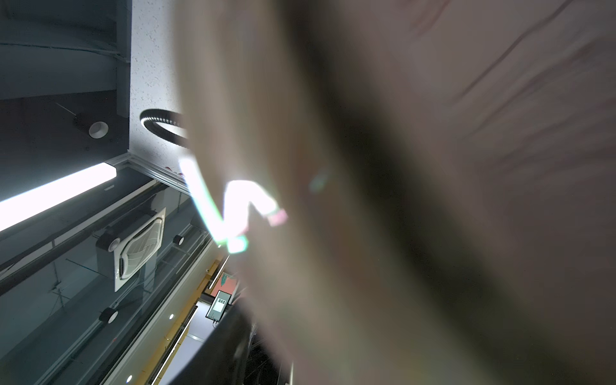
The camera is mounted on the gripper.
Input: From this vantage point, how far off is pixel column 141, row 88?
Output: 681 mm
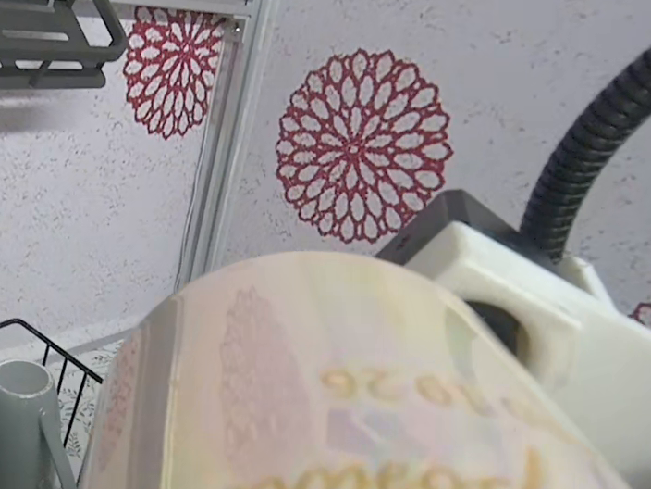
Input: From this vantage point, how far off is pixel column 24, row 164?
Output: 608 mm
